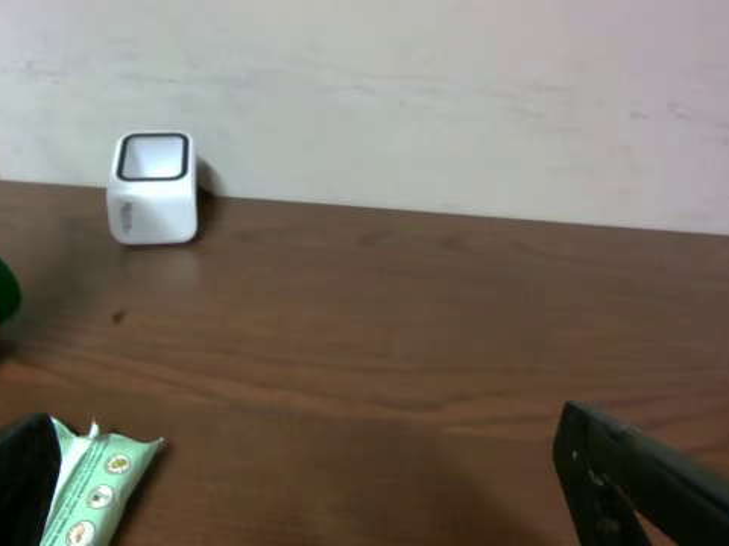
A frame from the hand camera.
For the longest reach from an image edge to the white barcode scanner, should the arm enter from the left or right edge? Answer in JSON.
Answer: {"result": "right"}
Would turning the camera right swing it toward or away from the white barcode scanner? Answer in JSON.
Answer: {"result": "away from"}
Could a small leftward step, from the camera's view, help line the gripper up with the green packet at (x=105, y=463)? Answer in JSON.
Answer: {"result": "yes"}
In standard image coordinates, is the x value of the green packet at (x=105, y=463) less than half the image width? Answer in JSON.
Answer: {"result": "yes"}
